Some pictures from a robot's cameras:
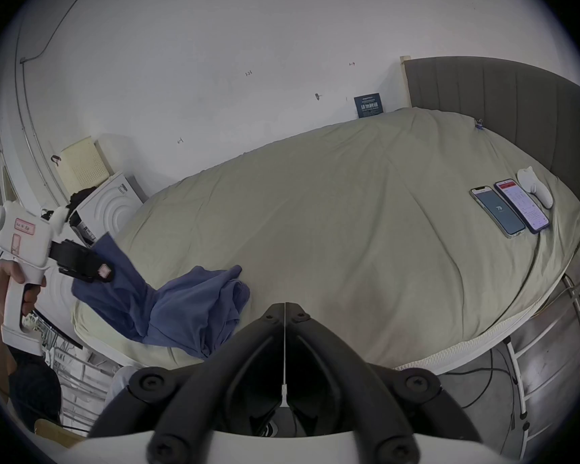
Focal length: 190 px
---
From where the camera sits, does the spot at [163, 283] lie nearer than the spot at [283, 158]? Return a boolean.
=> true
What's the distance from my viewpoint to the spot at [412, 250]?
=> 25.8 cm
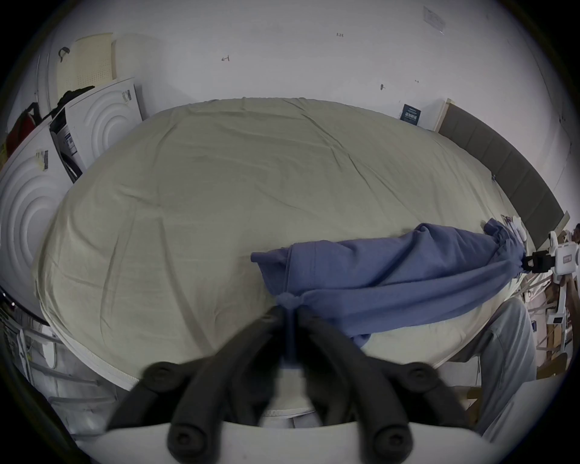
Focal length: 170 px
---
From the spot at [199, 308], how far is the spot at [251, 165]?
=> 22.7 cm
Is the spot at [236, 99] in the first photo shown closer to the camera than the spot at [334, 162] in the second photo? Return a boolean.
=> false
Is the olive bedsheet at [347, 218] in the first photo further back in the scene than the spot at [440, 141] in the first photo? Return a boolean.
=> false
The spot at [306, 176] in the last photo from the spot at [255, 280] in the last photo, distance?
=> 17.7 cm
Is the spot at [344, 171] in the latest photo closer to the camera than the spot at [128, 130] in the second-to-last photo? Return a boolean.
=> true
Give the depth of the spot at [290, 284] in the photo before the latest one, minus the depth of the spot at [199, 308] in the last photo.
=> 15.7 cm
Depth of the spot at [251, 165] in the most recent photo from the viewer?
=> 27.0 cm
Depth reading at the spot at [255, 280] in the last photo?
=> 16.0 cm
